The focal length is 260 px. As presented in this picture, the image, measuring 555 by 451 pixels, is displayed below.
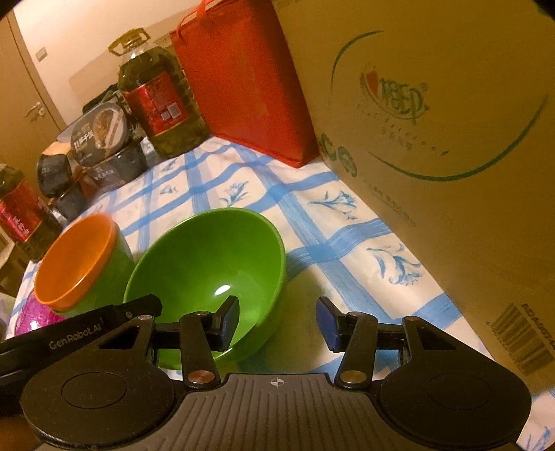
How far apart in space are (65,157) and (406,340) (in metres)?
0.760

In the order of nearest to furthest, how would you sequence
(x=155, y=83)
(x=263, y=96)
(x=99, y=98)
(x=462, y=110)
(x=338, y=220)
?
(x=462, y=110) < (x=338, y=220) < (x=263, y=96) < (x=155, y=83) < (x=99, y=98)

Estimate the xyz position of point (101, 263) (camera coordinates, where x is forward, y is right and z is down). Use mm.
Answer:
(234, -189, 25)

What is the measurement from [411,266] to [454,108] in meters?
0.162

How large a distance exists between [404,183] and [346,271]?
0.100 meters

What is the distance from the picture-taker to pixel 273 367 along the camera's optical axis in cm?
20.4

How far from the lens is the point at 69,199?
526mm

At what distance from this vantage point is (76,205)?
552 millimetres

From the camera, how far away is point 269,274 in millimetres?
198

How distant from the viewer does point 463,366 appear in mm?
52

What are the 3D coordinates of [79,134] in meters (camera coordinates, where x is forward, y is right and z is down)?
(0.485, -0.509, -0.274)

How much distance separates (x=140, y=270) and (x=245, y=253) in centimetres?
9.2

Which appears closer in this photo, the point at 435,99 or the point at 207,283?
the point at 435,99

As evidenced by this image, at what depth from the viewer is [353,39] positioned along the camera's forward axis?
142 mm

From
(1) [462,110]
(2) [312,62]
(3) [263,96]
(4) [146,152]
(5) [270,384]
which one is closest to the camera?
(5) [270,384]

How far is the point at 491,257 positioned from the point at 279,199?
0.267m

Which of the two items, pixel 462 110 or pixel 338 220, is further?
pixel 338 220

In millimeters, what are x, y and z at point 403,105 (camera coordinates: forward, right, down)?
(141, 84, -89)

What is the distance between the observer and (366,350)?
2.75 inches

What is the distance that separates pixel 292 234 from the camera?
297 millimetres

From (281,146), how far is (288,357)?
0.310 meters

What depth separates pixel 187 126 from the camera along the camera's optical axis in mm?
548

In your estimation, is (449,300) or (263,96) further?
(263,96)
